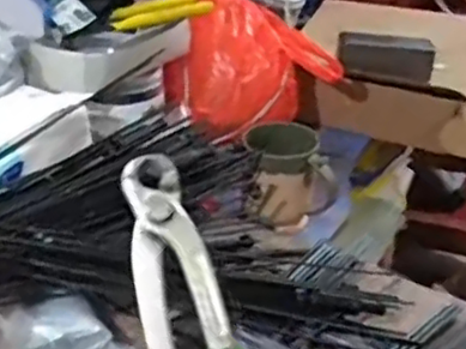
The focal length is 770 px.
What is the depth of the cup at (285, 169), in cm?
85.9
